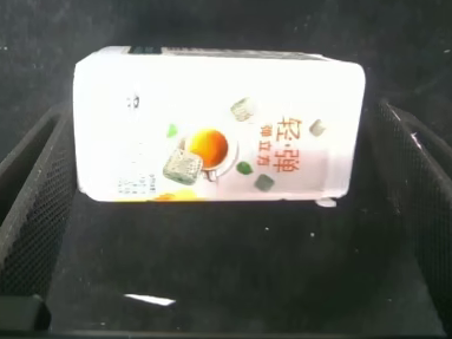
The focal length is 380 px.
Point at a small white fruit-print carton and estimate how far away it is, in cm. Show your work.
Position in the image: (216, 126)
Edges: (75, 123), (358, 129)
Apparent span = √((358 − 75)² + (129 − 123)²) = 283 px
Actual span ≈ 7.8 cm
Depth = focal length × actual span / apparent span = 380 × 7.8 / 283 = 10.5 cm
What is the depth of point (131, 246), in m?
0.16
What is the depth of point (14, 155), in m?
0.10
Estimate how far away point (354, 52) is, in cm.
14.3
